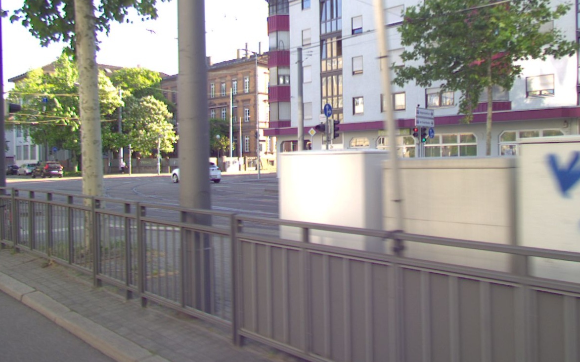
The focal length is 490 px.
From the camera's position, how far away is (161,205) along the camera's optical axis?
20.9 meters

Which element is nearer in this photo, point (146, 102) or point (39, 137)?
point (39, 137)

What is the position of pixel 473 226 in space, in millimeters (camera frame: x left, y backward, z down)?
(-970, -2581, 235)

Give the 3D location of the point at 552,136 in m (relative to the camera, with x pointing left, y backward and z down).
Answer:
(-13.82, -25.35, -2.27)

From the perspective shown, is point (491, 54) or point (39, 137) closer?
point (491, 54)

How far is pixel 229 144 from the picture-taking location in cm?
7423

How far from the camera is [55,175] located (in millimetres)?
49272

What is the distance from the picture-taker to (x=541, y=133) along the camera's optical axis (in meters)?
25.6

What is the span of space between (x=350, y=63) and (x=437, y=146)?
346 inches

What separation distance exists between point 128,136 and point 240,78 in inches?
690

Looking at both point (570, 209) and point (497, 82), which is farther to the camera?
point (497, 82)

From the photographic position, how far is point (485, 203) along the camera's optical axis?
253 centimetres

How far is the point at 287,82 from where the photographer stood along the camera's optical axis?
38885 millimetres

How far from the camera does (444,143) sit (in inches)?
1169

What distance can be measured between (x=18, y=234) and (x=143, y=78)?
232 feet

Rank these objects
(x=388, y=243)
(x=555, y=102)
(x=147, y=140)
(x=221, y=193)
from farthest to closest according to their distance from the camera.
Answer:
(x=147, y=140)
(x=221, y=193)
(x=555, y=102)
(x=388, y=243)

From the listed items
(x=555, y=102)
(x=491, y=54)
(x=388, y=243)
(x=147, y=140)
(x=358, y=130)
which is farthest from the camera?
(x=147, y=140)

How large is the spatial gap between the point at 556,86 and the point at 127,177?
50228 mm

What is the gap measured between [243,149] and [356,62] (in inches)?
1585

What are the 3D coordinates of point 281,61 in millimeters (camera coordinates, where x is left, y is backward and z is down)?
(715, -38754, -9207)

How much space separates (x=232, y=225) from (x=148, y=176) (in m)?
50.9

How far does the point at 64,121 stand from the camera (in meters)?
55.1

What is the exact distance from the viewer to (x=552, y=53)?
16073 mm
